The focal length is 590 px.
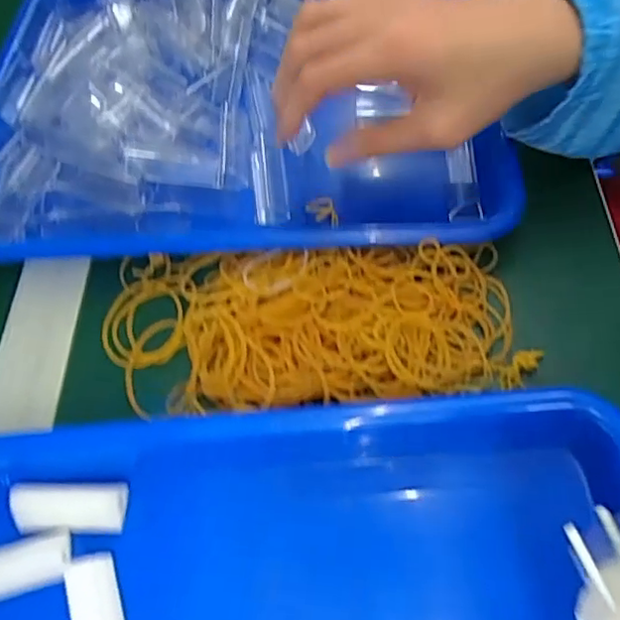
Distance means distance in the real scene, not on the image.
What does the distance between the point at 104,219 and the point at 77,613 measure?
182 mm

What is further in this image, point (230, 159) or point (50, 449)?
point (230, 159)

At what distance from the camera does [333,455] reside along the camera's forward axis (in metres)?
0.27

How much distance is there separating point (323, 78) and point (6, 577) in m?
0.25

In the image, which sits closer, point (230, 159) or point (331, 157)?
point (331, 157)

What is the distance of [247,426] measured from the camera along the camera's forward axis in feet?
0.87

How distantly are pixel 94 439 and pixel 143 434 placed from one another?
0.02 metres

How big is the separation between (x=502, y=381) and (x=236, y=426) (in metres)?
0.13

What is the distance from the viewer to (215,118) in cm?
34.7

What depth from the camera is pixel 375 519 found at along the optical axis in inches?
10.55

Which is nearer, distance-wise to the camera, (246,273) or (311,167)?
(246,273)

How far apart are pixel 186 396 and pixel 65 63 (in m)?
0.25

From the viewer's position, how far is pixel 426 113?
269 millimetres

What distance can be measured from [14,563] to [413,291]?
0.690 feet

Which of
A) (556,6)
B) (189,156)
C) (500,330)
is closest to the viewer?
(556,6)

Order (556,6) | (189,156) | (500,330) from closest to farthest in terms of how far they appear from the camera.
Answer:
(556,6), (500,330), (189,156)

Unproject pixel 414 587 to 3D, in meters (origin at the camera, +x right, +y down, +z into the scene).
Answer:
(0.044, 0.113, 0.259)

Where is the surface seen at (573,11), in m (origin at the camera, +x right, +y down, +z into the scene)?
(0.122, -0.138, 0.253)

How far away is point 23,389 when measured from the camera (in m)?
0.34

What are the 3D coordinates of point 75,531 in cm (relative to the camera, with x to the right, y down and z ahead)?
(-10.1, 9.4, 27.7)

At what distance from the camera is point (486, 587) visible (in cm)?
25.5

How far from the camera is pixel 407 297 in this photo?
297 millimetres

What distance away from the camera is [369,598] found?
260 mm
